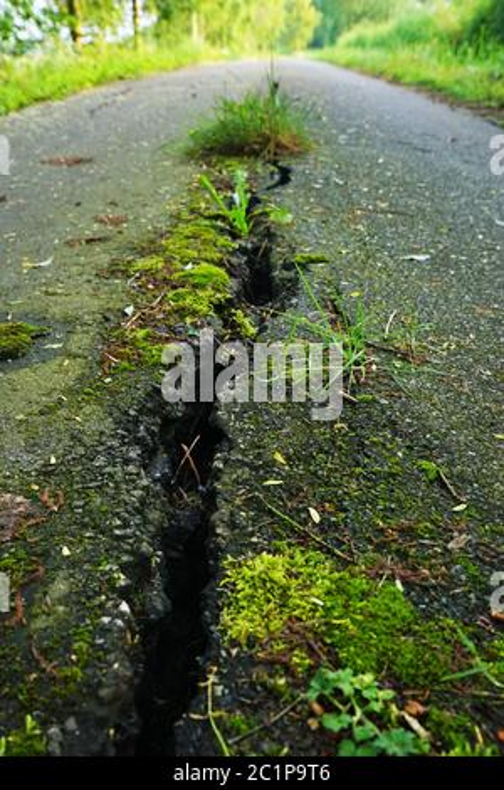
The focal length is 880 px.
1. The small green plant located at (x=252, y=126) or the moss clump located at (x=335, y=617): which one is nearer the camera? Tell me briefly.
The moss clump.
2. What's the z-distance of the deep fissure from the camera, in mm? Tell me briefly.
It's 985 mm away.
3. Taking depth into account, what's the distance between the small green plant located at (x=252, y=126) and the deep fissure located at (x=189, y=526), in mm? Tell me briefly.
Somewhere around 1386 mm.
